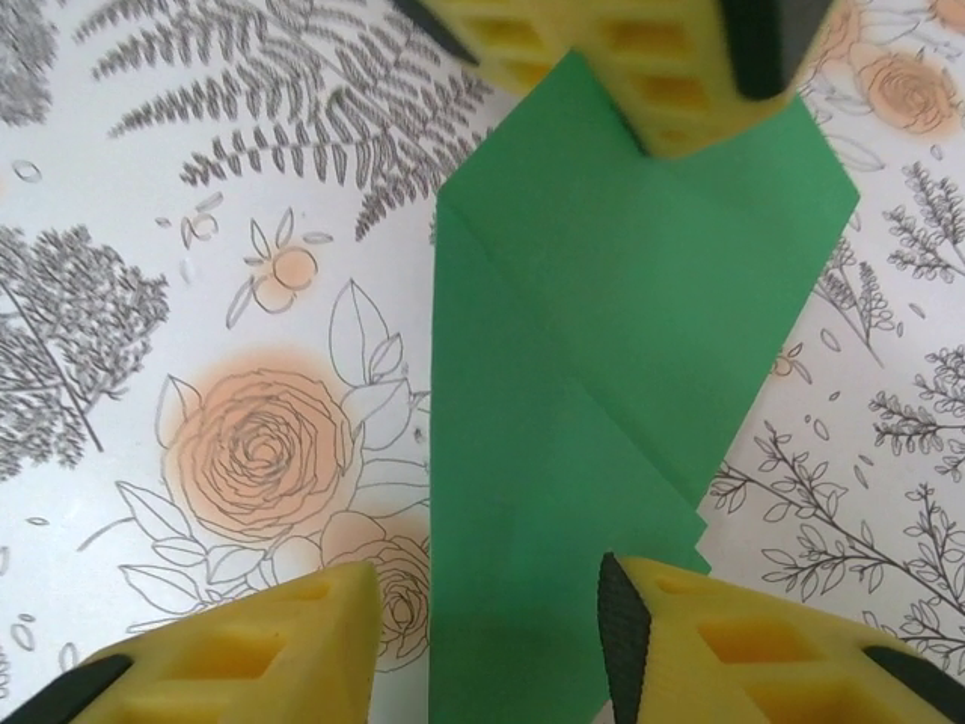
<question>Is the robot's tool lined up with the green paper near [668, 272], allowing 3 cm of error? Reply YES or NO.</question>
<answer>NO.</answer>
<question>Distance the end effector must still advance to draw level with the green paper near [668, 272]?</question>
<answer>The remaining forward travel before the fingers are even with the green paper near [668, 272] is 1.7 in.</answer>
